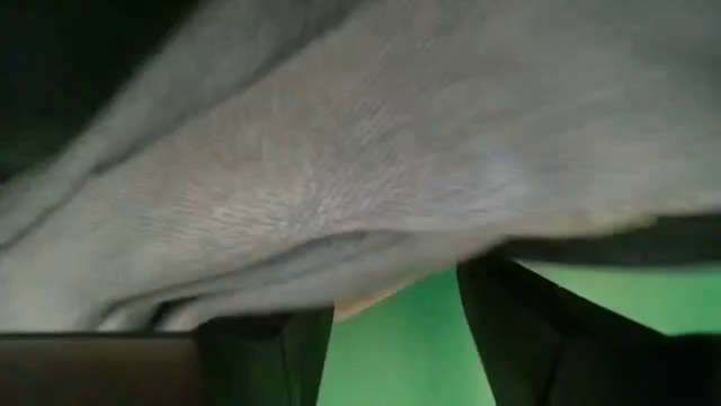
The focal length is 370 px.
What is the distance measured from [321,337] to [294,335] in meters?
0.023

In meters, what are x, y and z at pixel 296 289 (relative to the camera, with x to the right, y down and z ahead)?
(-0.013, 0.018, 0.076)

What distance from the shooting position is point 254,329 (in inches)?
2.31

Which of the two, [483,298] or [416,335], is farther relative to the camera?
[416,335]

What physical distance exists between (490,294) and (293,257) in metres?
0.046

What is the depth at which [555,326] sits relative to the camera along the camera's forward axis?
0.199 ft

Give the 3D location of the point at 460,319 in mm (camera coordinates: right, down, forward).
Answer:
(50, 58, 184)

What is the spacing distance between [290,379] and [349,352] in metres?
0.136

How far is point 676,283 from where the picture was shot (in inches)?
6.71

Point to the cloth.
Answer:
(393, 147)

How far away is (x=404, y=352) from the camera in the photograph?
7.32 inches

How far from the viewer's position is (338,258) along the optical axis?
0.260 ft

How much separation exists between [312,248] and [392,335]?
5.00 inches

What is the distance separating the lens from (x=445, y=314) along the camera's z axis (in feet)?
0.609

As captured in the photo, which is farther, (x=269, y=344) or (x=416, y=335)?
(x=416, y=335)

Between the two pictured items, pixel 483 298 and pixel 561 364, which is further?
pixel 483 298

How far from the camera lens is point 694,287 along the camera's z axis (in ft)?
0.554

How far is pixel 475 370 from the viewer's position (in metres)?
0.179
